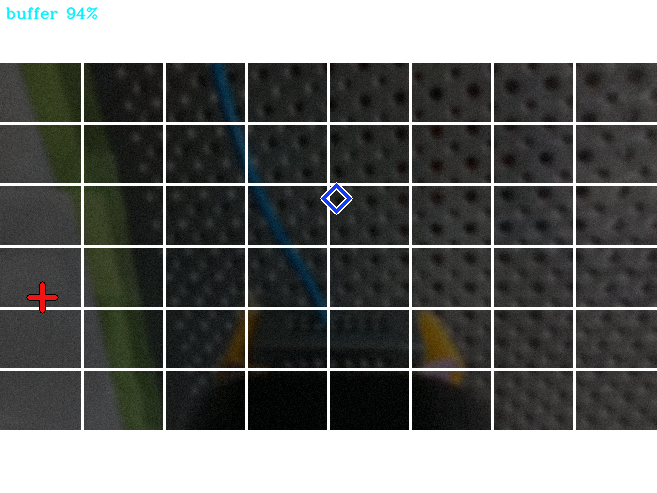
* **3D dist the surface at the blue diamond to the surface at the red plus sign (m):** 0.262
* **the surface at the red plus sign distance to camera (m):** 0.382
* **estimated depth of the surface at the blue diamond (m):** 0.301
